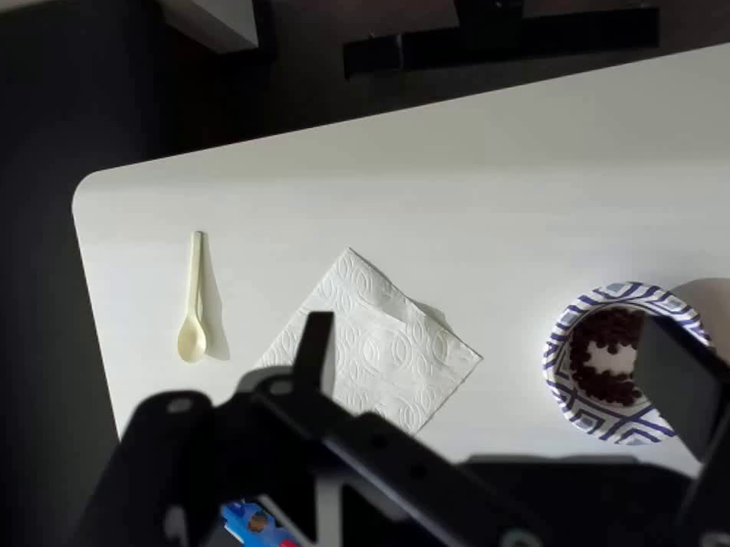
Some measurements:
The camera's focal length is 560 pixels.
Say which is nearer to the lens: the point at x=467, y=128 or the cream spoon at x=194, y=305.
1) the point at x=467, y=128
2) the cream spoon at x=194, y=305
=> 1
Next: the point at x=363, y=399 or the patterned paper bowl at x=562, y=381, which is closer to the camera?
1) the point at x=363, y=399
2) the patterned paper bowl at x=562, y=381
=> 2
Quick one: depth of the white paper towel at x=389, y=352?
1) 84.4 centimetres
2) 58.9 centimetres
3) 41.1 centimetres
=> 2
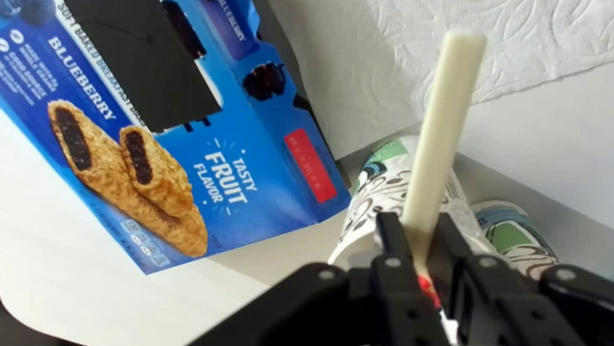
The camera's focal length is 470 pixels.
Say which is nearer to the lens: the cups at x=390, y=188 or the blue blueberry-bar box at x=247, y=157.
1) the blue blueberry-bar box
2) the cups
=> 2
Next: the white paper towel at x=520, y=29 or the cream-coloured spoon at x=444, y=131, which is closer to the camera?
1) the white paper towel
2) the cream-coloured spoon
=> 2
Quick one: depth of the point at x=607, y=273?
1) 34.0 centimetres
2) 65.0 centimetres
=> 1
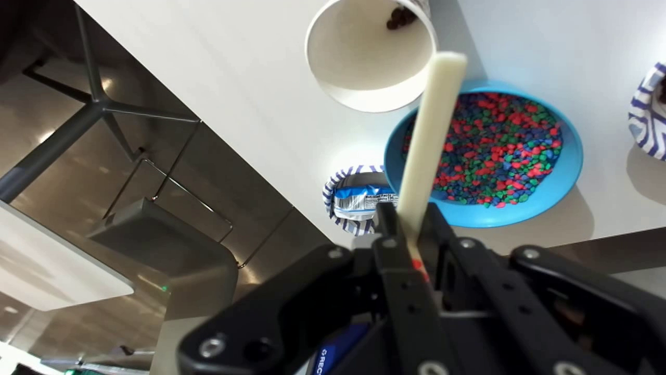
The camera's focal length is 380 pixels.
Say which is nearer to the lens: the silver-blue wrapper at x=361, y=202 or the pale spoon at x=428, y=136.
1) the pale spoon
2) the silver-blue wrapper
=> 1
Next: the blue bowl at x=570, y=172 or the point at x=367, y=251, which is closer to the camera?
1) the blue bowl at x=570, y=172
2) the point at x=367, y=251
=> 2
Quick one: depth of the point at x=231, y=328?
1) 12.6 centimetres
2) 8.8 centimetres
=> 2
